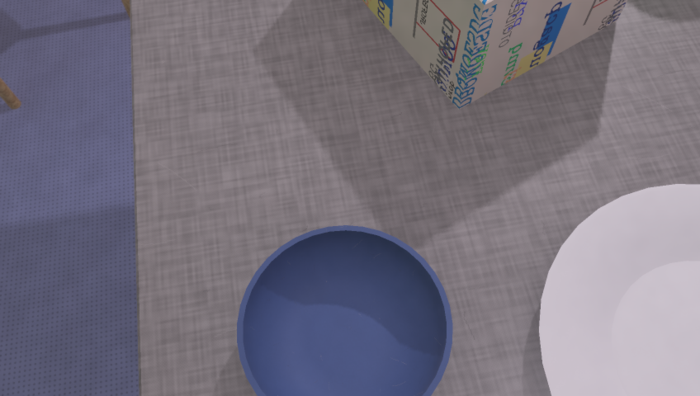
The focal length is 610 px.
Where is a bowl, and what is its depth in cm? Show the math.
Position in the image: (344, 318)
Endpoints: (239, 310), (450, 310)
Apparent size = 450 - 239 = 211 px
Actual size ≈ 10.6 cm
Depth = focal length * actual size / apparent size = 610 * 10.6 / 211 = 30.6 cm
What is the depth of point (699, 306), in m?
0.333
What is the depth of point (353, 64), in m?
0.419
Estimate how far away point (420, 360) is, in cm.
31.3
